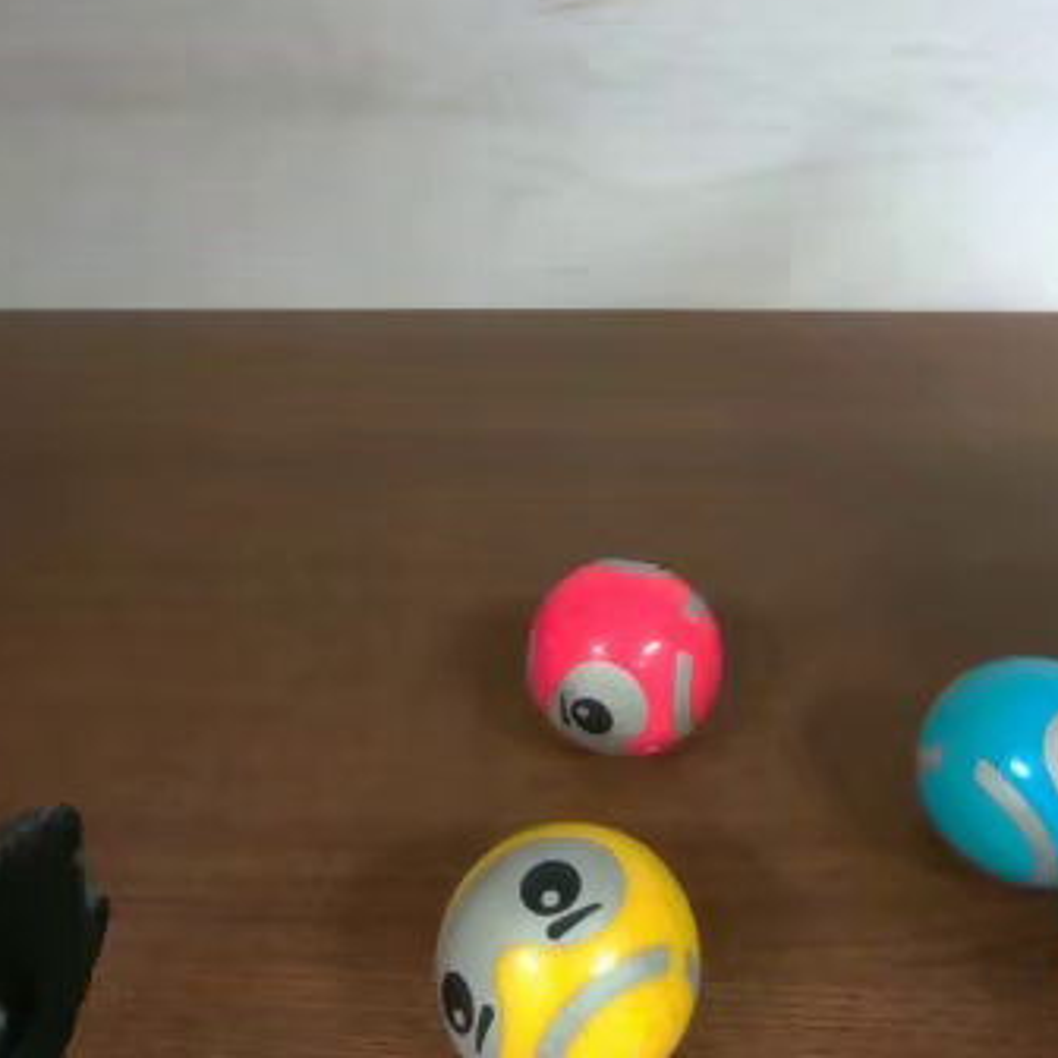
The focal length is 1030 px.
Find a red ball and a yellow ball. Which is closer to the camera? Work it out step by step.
Red ball: at (628, 634), depth ≈ 29.1 cm
Yellow ball: at (571, 936), depth ≈ 20.3 cm
Compare the depths: 20.3 < 29.1
Closer to the camera: yellow ball
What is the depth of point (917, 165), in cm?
56.7
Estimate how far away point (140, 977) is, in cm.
25.8
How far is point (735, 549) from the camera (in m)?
0.411
